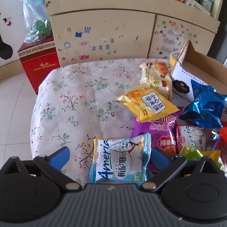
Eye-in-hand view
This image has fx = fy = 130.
Euclidean distance the light blue packet at x=121, y=160 to the yellow packet at x=148, y=104 = 0.09m.
Euclidean distance the surface at x=166, y=87 to the surface at x=193, y=83 = 0.06m.
Euclidean distance the surface at x=111, y=121 to the surface at x=188, y=157 = 0.14m.
Euclidean distance the surface at x=182, y=24 to the surface at x=18, y=58 = 0.99m.
the light blue packet at x=121, y=160 depth from viewpoint = 0.15m.
